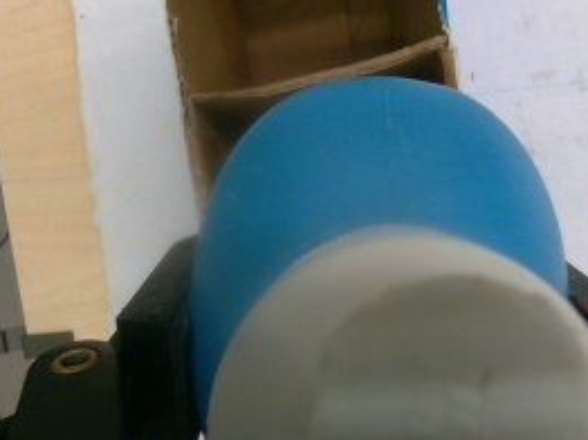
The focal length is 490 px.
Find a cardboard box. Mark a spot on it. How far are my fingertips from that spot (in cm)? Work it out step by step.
Where the fingertips would meet: pixel (349, 266), depth: about 11.4 cm
Cardboard box: pixel (281, 28), depth: about 32.9 cm
Ahead = object depth - fingertip depth = 32.9 - 11.4 = 21.5 cm
Right of the fingertips: about -2.7 cm
Down from the fingertips: about -14.7 cm
Straight-line distance = sqrt(ahead^2 + right^2 + down^2) = sqrt(21.5^2 + (-2.7)^2 + (-14.7)^2) = 26.2 cm
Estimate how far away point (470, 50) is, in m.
0.325
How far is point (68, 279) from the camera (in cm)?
39.0
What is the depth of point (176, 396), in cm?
7.3
